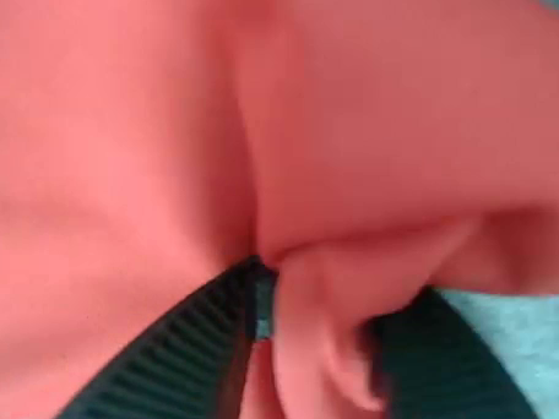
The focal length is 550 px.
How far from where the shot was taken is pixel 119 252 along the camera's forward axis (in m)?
0.137

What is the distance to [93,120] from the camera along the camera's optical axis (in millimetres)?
120

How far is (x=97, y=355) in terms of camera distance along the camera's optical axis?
0.156 m

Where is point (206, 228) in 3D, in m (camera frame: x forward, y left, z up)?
(0.131, 0.017, -0.004)

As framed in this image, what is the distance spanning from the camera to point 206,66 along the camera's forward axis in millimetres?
109

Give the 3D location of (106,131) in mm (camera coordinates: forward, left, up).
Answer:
(120, 36, 17)

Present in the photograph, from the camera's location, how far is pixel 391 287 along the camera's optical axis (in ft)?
0.366

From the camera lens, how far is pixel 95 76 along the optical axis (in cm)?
11.4

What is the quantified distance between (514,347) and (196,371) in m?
0.073

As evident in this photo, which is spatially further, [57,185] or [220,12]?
[57,185]

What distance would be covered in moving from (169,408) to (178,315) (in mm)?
22

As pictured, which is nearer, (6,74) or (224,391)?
(224,391)

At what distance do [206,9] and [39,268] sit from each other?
7.9 centimetres

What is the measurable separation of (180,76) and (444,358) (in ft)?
0.238

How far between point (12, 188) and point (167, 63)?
0.050m

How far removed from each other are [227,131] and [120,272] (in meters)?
0.048

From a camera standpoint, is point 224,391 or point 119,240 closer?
point 224,391

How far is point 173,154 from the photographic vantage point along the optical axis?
12.1 centimetres

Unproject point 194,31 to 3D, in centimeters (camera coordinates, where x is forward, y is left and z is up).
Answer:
(10.5, 1.6, 3.4)

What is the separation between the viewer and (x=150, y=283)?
141 mm

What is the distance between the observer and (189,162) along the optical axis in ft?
0.398
